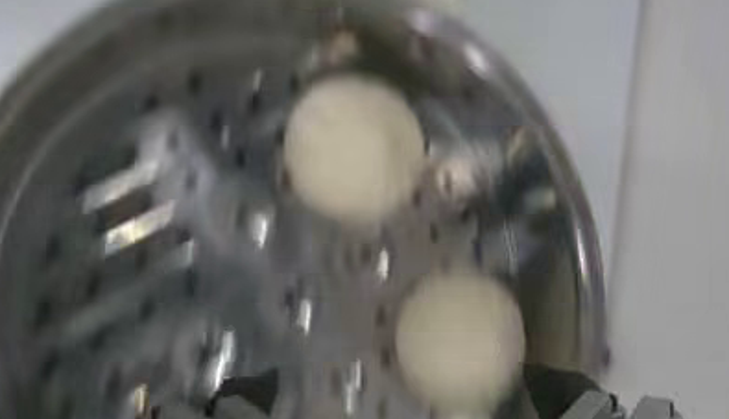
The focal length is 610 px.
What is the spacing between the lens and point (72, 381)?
29.1 centimetres

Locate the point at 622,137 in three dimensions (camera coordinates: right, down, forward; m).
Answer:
(0.261, -0.072, 0.612)

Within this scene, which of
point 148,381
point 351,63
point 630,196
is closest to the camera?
point 148,381

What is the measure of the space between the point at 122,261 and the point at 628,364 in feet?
1.458

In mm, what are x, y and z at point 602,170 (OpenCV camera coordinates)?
(235, -38, 598)

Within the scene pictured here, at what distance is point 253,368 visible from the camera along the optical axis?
0.321m

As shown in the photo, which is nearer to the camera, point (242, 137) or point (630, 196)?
point (242, 137)

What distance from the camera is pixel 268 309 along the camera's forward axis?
32.8 cm

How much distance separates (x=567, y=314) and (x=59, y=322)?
25.8 cm

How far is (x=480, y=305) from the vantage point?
1.065ft

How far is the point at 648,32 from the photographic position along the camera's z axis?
2.063 ft

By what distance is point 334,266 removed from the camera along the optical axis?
342mm

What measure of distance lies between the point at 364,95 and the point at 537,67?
0.322 meters

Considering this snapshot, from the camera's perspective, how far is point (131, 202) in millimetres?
313

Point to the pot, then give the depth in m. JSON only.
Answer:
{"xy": [21, 261], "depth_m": 0.289}

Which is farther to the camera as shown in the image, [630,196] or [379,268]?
[630,196]

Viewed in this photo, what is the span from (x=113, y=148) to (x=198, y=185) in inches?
1.79

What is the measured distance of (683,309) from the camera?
511 millimetres
